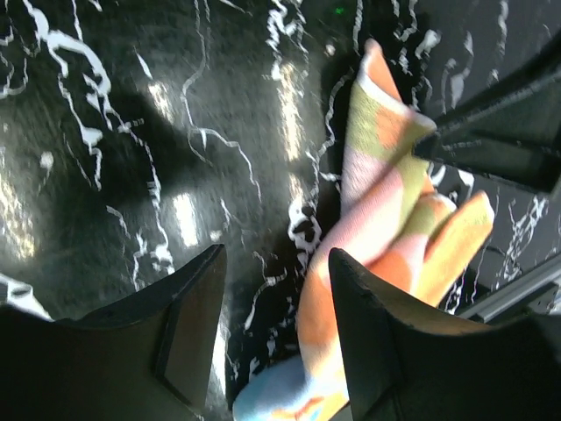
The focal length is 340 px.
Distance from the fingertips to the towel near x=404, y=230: 0.14m.
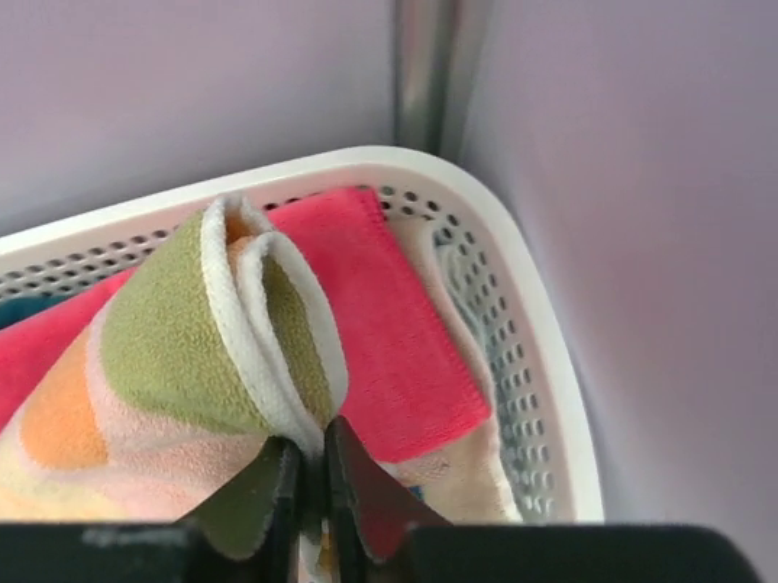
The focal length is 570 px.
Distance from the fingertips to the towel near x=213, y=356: 0.04m.
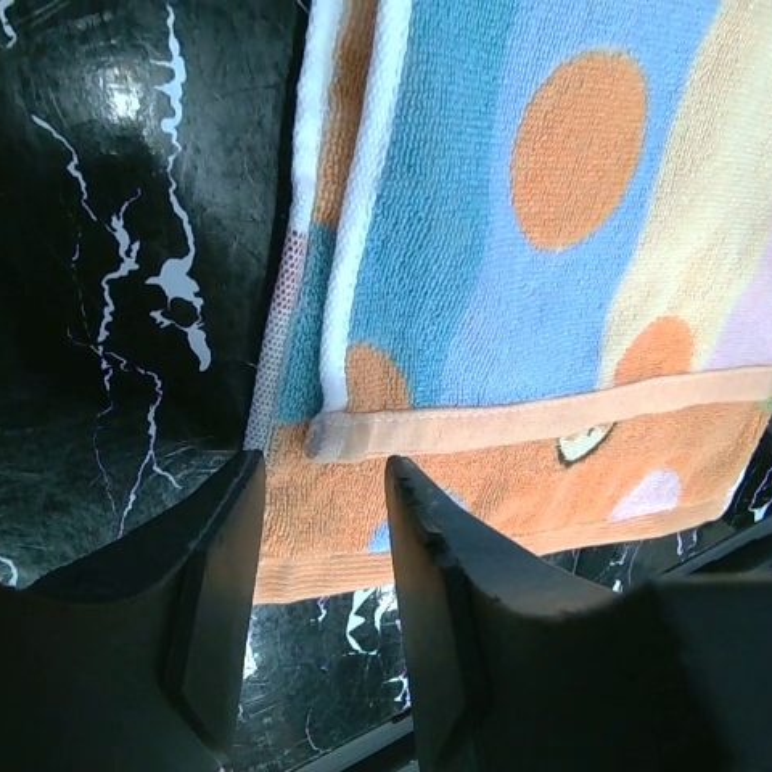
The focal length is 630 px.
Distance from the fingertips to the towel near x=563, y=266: 0.09m.
